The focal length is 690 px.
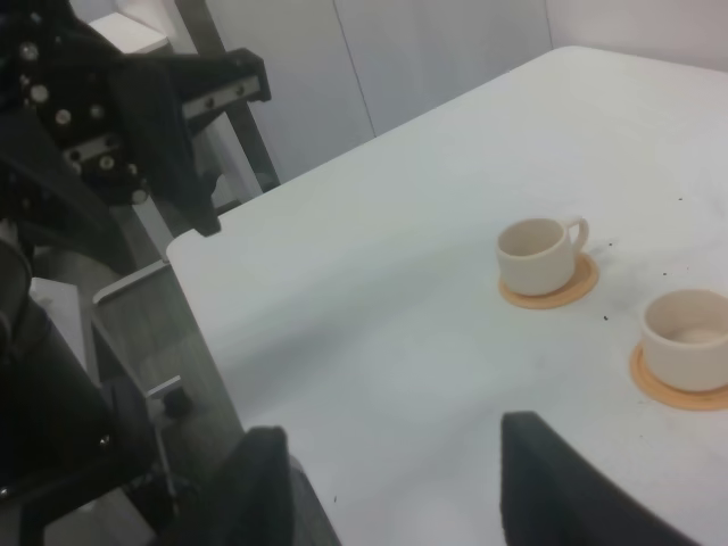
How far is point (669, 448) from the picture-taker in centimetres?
38.6

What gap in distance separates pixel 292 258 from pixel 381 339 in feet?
0.60

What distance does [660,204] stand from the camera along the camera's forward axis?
581 millimetres

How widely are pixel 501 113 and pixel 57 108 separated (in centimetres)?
62.2

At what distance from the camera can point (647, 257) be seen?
0.53m

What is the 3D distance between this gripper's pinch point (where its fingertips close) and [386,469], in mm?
331

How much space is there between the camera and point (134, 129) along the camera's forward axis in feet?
1.01

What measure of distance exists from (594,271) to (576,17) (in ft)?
1.83

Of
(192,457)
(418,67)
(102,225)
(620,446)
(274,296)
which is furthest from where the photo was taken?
(192,457)

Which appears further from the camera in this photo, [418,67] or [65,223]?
[418,67]

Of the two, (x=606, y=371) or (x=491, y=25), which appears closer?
(x=606, y=371)

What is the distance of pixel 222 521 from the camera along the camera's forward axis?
8.4 centimetres

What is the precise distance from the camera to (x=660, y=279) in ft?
1.66

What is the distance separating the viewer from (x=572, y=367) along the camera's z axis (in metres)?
0.46

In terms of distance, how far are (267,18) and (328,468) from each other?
1.21 metres

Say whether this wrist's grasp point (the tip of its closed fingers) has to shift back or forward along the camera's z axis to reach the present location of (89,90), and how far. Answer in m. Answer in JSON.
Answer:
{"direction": "forward", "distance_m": 0.185}

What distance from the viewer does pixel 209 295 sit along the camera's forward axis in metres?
0.68

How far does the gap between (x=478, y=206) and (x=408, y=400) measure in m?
0.26

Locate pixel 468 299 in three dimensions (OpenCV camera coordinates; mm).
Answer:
(81, 21, 555)

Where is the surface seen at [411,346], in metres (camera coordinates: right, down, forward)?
(0.034, 0.055, 0.527)

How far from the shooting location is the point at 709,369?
0.39 m

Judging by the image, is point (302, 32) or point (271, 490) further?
point (302, 32)

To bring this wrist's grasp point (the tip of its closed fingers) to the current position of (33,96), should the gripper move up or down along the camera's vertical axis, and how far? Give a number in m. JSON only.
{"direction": "up", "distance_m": 0.105}

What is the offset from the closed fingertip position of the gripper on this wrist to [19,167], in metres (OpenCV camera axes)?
(-0.139, -0.072, 0.155)

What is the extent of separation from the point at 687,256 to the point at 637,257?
0.03m

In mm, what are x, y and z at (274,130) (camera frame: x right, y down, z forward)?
(-222, -348, 1678)

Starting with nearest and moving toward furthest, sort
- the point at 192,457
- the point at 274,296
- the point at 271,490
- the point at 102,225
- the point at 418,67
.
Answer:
the point at 271,490 < the point at 102,225 < the point at 274,296 < the point at 418,67 < the point at 192,457
